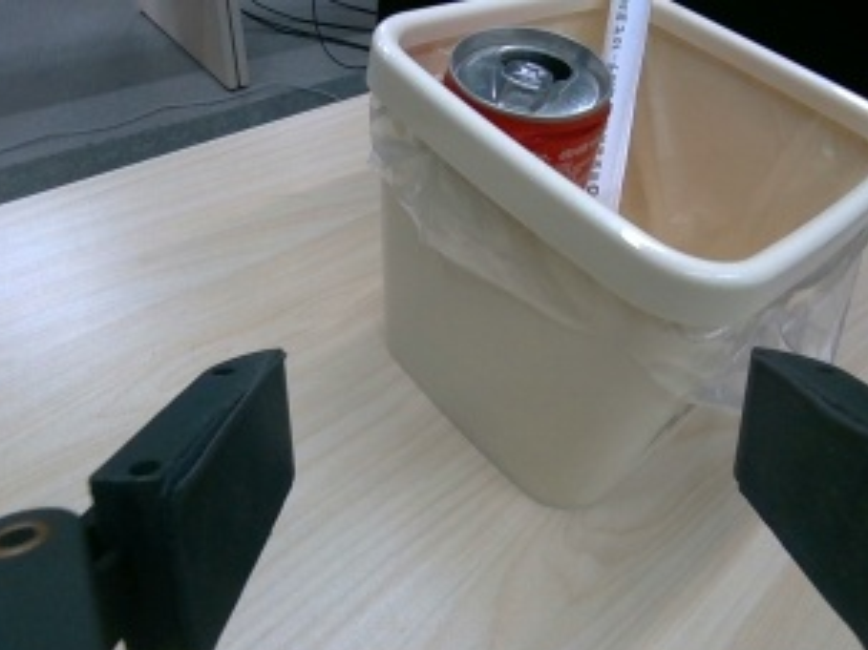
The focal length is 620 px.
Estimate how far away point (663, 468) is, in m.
0.296
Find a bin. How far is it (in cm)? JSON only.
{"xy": [582, 316], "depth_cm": 18.7}
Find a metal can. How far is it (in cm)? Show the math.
Pixel: (525, 75)
Edge pixels: (469, 35), (602, 130)
Apparent size = sqrt((602 - 469)^2 + (130 - 35)^2) = 163 px
Physical size ≈ 5.7 cm
Distance = focal length * physical size / apparent size = 620 * 5.7 / 163 = 21.7 cm
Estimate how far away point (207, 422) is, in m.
0.074
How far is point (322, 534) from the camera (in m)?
0.252
